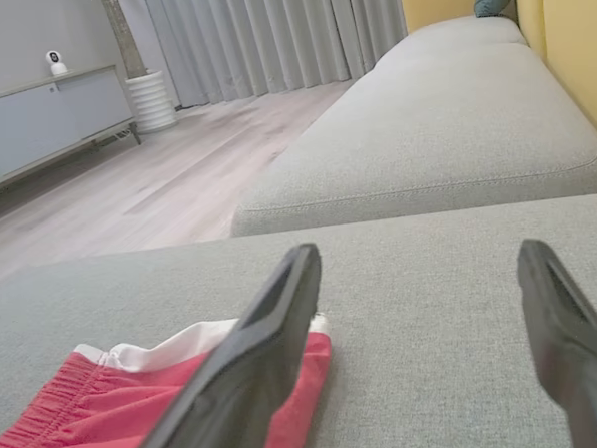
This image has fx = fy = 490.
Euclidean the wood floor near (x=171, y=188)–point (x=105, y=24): 1.97 metres
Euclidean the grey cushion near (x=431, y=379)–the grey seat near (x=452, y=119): 0.58 metres
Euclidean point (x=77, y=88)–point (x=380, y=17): 2.03 metres
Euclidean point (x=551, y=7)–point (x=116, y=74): 2.69 metres
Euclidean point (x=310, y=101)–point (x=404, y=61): 1.86 metres
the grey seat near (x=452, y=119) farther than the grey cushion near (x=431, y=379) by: 0.50 metres
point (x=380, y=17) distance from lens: 3.60 metres
